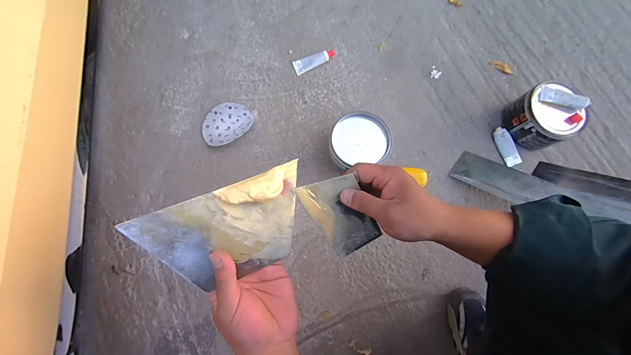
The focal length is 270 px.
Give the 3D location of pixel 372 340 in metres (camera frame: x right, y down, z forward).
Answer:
(0.137, 0.391, 0.648)

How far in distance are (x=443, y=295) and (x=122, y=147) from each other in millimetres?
941

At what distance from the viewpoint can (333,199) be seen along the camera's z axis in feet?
1.098

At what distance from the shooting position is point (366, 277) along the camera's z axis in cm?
67.8

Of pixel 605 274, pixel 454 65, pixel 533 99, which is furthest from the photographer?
pixel 454 65

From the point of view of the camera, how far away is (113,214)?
2.342 feet

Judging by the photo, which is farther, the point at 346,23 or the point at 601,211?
the point at 346,23

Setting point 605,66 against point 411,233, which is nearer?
point 411,233

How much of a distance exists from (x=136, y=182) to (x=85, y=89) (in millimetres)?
346

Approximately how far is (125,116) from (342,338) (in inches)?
33.18

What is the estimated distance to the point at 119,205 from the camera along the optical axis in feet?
2.364

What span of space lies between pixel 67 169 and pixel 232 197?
0.986ft

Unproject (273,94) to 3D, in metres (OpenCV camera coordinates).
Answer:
(-0.124, -0.245, 0.795)

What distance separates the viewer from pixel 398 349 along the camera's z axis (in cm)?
64.7

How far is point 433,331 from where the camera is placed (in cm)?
65.3

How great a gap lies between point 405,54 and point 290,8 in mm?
392

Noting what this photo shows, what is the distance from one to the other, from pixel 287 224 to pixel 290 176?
0.188 feet

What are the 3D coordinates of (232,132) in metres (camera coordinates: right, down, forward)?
(-0.230, -0.126, 0.752)

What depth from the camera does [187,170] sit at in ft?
2.422

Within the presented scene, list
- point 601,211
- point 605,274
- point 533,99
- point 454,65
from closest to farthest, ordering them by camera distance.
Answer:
point 605,274 → point 601,211 → point 533,99 → point 454,65

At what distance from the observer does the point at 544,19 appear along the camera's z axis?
33.41 inches

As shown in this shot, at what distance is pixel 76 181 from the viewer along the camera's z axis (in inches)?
16.02

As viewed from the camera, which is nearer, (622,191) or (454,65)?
(622,191)
